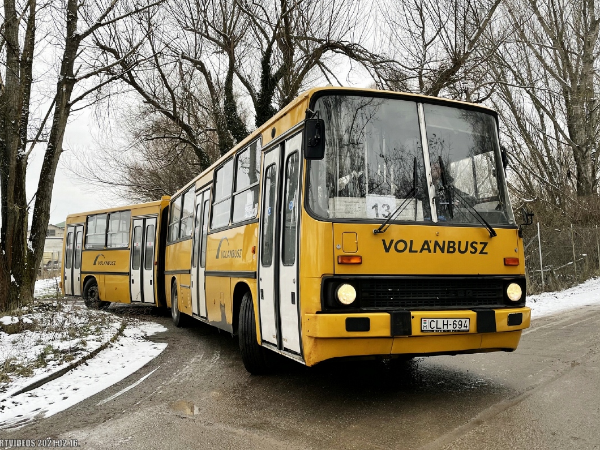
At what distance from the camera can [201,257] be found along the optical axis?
9422 millimetres

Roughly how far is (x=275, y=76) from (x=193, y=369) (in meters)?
13.8

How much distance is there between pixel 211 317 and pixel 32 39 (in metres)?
6.71

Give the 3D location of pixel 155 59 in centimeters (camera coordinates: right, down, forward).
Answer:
(-407, -466, 1592)

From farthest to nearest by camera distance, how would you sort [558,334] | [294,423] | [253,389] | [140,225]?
1. [140,225]
2. [558,334]
3. [253,389]
4. [294,423]

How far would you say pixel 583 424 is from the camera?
4.30m

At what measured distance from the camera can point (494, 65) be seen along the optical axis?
1813cm

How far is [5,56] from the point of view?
10.9m

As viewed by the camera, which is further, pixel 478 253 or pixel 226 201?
pixel 226 201

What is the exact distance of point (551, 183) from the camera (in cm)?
2278

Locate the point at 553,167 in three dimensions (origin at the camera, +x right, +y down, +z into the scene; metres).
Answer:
(10.37, -2.36, 23.38)

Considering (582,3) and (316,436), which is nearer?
(316,436)

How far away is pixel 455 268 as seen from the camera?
17.2 feet

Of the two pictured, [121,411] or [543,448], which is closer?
[543,448]

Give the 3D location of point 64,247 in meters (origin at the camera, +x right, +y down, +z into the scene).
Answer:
(-7.63, 0.71, 18.29)

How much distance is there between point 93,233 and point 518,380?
13691 mm

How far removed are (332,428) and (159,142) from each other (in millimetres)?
24888

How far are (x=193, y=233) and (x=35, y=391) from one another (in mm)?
4508

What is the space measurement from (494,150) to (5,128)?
9362mm

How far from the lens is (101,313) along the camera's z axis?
12731mm

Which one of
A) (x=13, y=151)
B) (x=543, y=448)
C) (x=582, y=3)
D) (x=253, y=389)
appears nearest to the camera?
(x=543, y=448)

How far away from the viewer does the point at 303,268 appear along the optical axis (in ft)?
16.9

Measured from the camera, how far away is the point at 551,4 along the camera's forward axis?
74.1 feet
